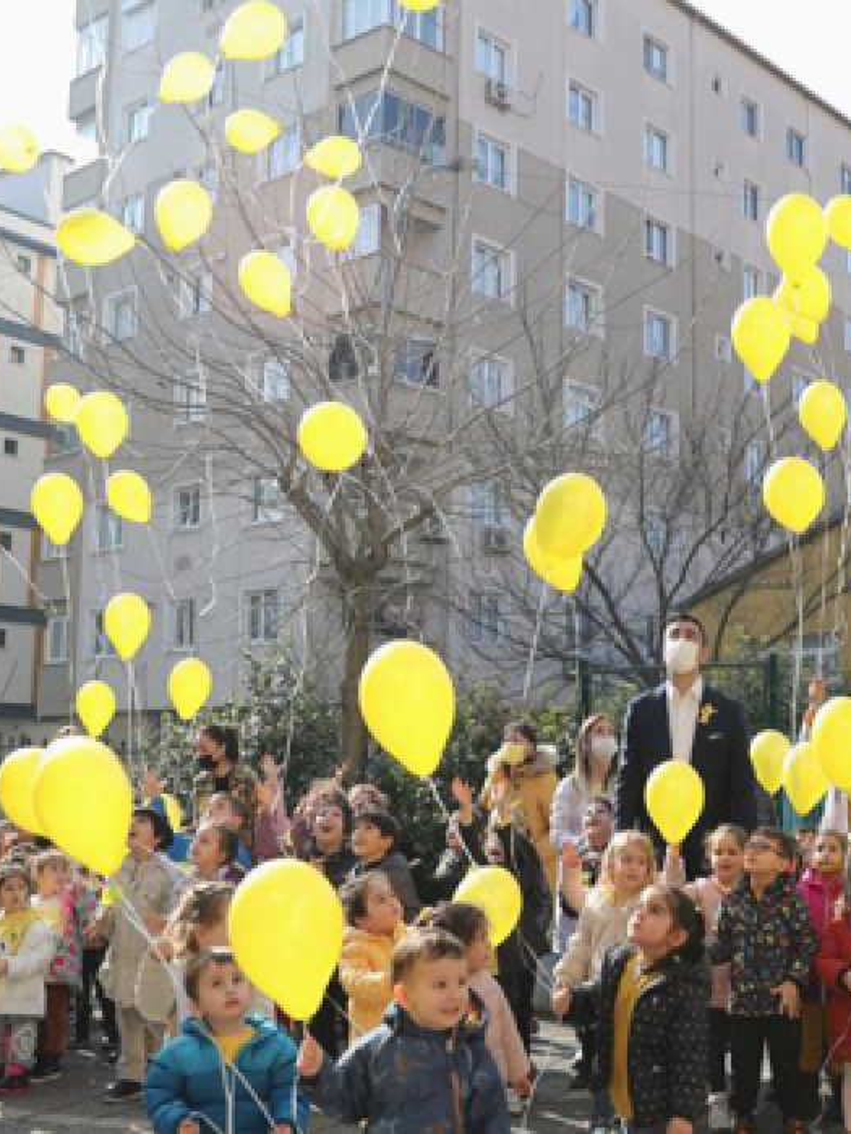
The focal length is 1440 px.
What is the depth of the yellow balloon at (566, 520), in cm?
584.4
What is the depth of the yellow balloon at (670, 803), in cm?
624.2
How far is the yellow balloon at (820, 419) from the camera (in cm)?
753.5
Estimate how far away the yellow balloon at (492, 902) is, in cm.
545.3
